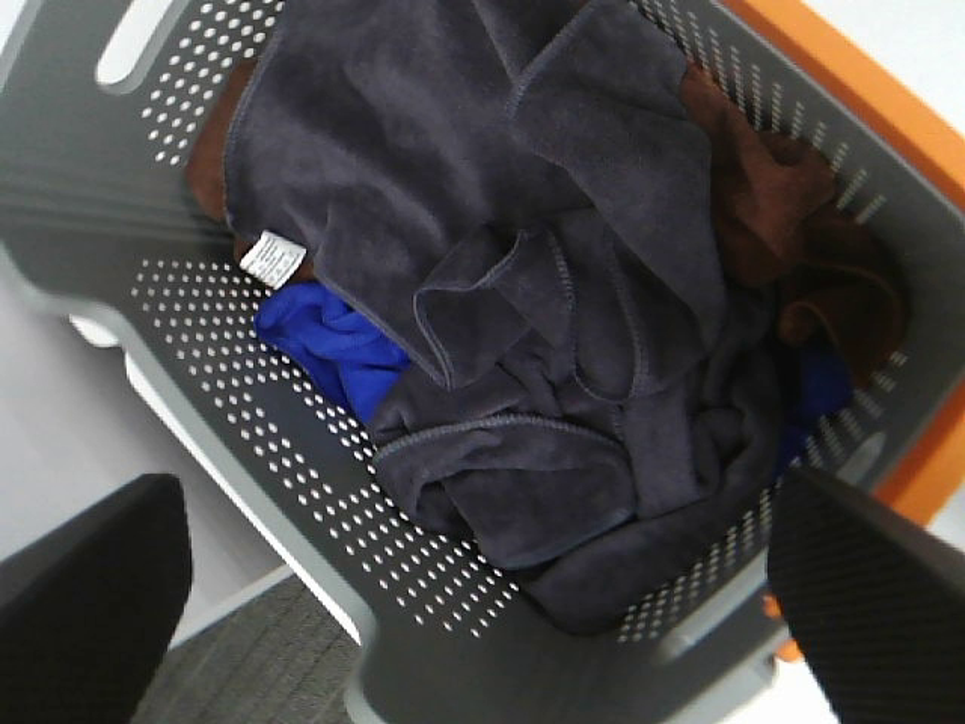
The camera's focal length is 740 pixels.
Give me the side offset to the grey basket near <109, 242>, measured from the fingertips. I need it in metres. Roughly 0.187 metres left for the grey basket near <109, 242>.
